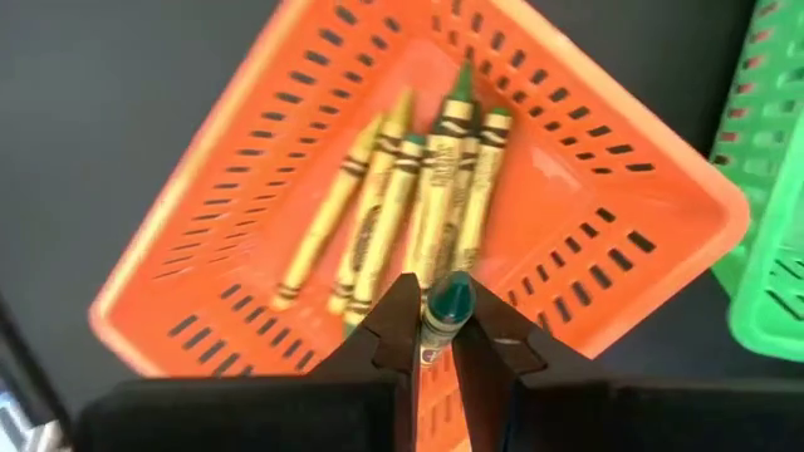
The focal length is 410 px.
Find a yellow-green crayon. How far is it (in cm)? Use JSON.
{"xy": [395, 126], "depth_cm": 14.8}
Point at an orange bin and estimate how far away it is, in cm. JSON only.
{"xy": [618, 215], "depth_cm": 12.4}
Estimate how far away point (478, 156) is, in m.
0.145
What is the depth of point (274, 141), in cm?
13.0
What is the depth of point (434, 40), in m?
0.141
